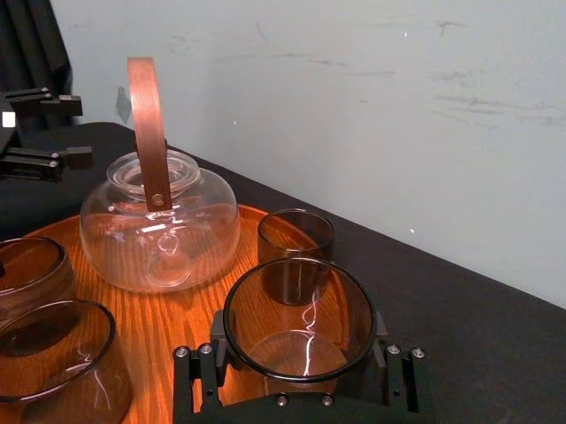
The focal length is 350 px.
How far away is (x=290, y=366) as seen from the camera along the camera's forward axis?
18.5cm

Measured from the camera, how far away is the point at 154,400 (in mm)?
221

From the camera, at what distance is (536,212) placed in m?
0.307

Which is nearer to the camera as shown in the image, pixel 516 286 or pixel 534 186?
pixel 534 186

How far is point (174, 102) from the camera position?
0.613m

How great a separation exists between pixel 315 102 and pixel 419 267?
22.5 centimetres

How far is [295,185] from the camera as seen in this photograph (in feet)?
1.606

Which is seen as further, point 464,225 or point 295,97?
point 295,97

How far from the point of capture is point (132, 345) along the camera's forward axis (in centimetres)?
25.7

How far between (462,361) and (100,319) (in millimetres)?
254

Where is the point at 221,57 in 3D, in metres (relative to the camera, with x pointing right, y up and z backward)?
(-0.091, 0.230, -0.499)

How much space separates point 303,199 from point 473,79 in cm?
25.0

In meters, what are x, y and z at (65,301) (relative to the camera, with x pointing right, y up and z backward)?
(-0.136, -0.053, -0.215)

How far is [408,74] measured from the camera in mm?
339

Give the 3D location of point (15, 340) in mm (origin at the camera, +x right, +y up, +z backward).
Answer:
(-167, -76, -213)

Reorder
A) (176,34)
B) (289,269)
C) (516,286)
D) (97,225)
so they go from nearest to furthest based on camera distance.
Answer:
1. (289,269)
2. (97,225)
3. (516,286)
4. (176,34)

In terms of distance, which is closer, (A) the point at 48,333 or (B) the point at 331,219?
(A) the point at 48,333

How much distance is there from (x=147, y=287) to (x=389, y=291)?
21.4 cm

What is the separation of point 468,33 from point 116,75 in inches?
26.35

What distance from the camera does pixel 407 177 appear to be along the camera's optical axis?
1.237 feet

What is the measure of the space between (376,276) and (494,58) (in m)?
0.216

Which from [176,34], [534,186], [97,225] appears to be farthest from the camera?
[176,34]

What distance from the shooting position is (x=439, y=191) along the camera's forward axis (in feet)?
1.176
